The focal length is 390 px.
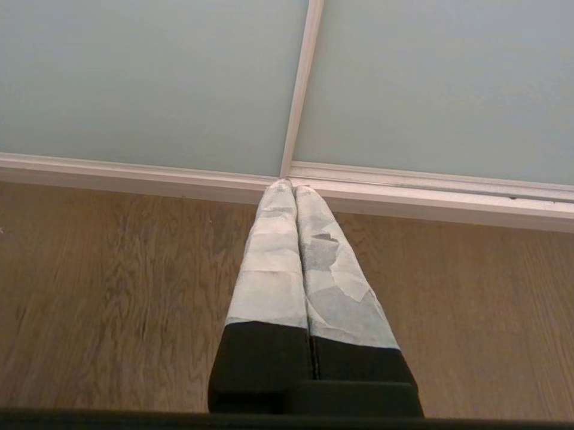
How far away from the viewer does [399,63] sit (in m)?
0.491

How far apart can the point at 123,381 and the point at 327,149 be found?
51.5cm

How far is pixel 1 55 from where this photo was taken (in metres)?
0.489

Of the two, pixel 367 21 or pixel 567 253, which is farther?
pixel 567 253

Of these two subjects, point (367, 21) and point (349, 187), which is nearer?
point (367, 21)

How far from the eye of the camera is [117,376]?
0.620 m

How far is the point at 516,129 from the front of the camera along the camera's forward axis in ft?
1.932

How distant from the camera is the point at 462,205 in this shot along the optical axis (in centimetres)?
75.9

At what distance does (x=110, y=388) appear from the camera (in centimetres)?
61.2

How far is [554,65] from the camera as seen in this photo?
0.489 meters

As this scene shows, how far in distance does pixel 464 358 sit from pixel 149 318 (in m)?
0.565

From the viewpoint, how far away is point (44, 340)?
2.062 ft

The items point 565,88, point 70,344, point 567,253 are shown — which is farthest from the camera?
point 567,253

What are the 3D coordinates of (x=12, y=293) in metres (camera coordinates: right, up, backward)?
(-0.497, -0.143, -0.654)

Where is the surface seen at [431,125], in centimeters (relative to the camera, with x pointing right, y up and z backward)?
(21.2, 13.2, -58.5)

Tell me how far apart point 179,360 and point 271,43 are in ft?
1.703

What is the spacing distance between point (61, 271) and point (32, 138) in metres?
0.249

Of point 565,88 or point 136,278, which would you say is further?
point 136,278

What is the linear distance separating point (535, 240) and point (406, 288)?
307 mm

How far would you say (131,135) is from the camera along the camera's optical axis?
2.114 ft

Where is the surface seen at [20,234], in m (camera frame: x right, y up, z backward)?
(-0.516, -0.038, -0.703)

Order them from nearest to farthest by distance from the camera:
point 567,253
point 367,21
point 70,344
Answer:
point 367,21 < point 70,344 < point 567,253

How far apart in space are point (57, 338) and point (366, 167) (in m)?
0.611
